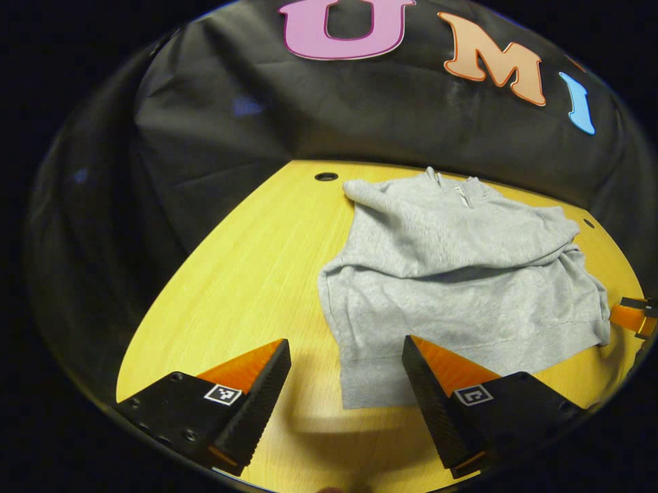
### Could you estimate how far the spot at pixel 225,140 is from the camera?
477 mm

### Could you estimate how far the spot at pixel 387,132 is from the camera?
465 mm

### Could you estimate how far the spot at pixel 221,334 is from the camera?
187 mm

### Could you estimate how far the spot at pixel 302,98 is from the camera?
412 mm

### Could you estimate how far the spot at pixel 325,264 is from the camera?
245 mm

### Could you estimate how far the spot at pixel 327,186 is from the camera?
453 mm

